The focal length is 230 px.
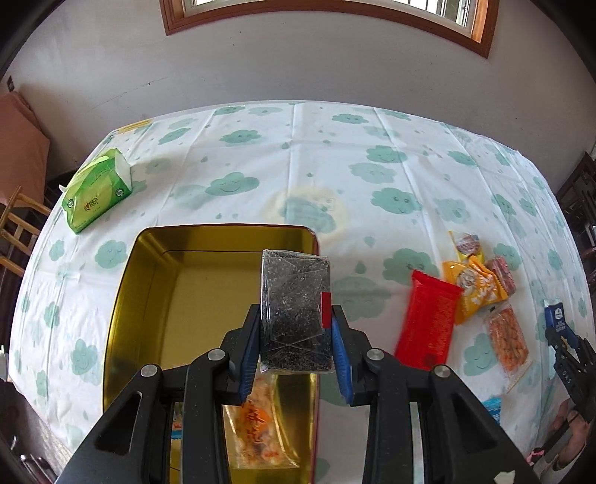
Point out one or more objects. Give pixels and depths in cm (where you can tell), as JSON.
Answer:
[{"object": "yellow packet", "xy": [473, 290], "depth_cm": 18.4}, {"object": "green tissue pack", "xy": [99, 188]}, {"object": "red packet", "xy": [428, 320], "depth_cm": 17.9}, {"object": "orange-printed snack bag", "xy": [257, 421], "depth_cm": 13.8}, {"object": "open gold tin", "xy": [123, 298], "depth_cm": 16.3}]

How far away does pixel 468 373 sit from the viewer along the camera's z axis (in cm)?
16.1

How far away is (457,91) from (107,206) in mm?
1415

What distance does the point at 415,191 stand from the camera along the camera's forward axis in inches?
10.85

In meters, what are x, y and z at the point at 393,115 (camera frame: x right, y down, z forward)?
(0.202, -0.287, 0.387)

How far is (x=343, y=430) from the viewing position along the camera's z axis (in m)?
0.149

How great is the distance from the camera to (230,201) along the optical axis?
0.877 ft

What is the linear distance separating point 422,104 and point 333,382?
1.254m

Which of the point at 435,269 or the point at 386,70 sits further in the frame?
the point at 386,70

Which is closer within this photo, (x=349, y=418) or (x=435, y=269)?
(x=349, y=418)

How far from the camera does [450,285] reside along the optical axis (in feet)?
0.629

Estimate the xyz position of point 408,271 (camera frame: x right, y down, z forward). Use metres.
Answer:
(0.117, 0.019, 0.219)

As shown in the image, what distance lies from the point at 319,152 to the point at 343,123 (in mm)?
109

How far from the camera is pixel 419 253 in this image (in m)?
0.229

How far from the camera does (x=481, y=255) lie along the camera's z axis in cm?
20.9

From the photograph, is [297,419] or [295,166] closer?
[297,419]

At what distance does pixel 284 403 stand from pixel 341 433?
2.31 inches

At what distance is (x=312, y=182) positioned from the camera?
0.921 feet
